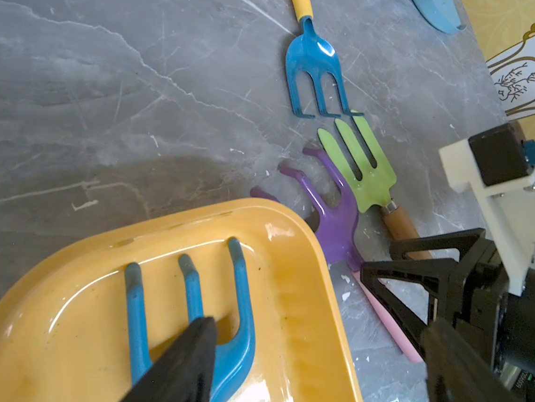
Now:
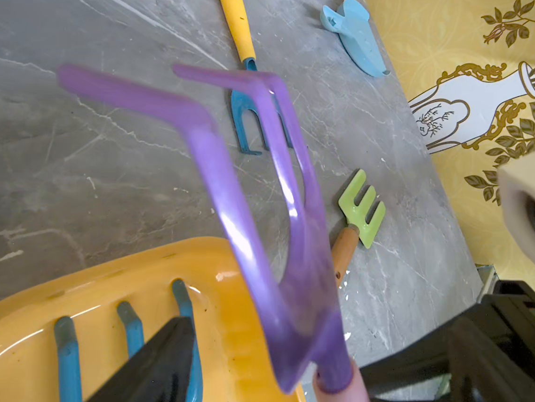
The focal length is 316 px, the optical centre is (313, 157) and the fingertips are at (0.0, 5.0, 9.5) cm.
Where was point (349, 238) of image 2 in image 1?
[409, 208]
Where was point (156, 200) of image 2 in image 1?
[214, 160]
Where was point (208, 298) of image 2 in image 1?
[262, 257]
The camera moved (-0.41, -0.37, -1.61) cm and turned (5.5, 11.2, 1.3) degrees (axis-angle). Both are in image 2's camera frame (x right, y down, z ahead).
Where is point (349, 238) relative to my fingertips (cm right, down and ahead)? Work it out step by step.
Same point in image 1: (409, 208)
Lens distortion: small
With the camera's turn undone = (409, 208) rotated by (-5.5, -11.2, -1.3) degrees = (347, 236)
Disparity in x = 347 - 349 = -2 px, too small to triangulate
Depth: about 35.5 cm
Right of the camera: about 4.1 cm
Down from the camera: about 8.5 cm
From the fingertips = (right, down, depth) - fingertips = (4.1, 8.5, 35.5) - (0.0, 5.0, 9.5) = (4.1, 3.5, 26.0) cm
Between the fingers? no
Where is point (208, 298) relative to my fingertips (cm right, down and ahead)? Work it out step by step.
Same point in image 1: (262, 257)
Lens distortion: small
With the camera's turn undone = (262, 257) rotated by (-5.5, -11.2, -1.3) degrees = (195, 300)
Disparity in x = 195 - 208 = -13 px
Pixels from centre = 195 - 313 = -118 px
Depth = (focal length * move right - pixels from centre * move ahead) / disparity = (316 * (-0.41) - (-118) * (-1.61)) / (-13) = (-129.56 - 189.98) / (-13) = -319.54 / (-13) = 24.6 cm
Right of the camera: about -8.2 cm
Down from the camera: about 10.3 cm
From the fingertips = (right, down, depth) - fingertips = (-8.2, 10.3, 24.6) - (0.0, 5.0, 9.5) = (-8.2, 5.3, 15.1) cm
Between the fingers? no
